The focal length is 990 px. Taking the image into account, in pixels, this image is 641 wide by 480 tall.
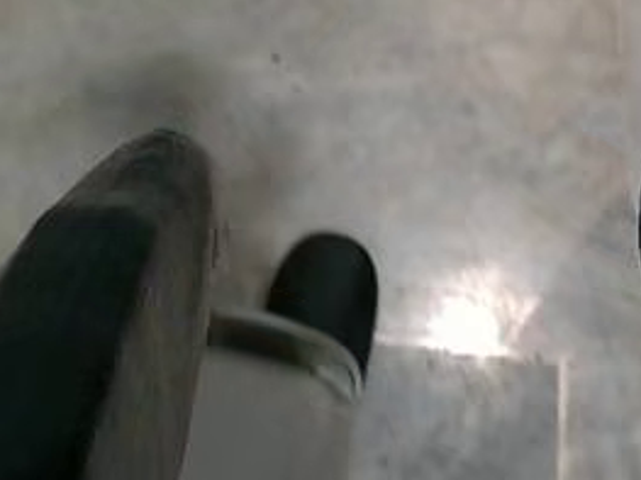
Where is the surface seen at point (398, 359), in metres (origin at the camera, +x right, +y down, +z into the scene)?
(0.050, 0.075, 0.654)

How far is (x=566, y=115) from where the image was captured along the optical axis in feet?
2.16

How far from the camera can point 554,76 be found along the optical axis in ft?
2.16

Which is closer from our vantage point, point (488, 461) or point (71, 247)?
point (71, 247)

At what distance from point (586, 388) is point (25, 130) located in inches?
15.84

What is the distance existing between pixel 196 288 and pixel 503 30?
0.60 meters

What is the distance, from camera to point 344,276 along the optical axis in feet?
2.11

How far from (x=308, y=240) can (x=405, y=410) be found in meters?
0.12

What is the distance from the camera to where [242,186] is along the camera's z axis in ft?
2.18

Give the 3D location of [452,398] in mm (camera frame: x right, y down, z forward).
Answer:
(84, 99, 652)

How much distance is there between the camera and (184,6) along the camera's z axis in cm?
66.6

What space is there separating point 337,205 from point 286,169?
4.2 cm

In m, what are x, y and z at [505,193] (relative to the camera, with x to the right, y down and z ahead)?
(0.122, -0.031, 0.658)

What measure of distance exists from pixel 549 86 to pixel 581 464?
24.3cm

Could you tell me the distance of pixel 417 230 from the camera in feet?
2.16

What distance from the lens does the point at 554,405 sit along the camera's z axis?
0.65m

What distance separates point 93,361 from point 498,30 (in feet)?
2.06

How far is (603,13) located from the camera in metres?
0.66

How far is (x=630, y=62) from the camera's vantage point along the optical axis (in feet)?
2.16
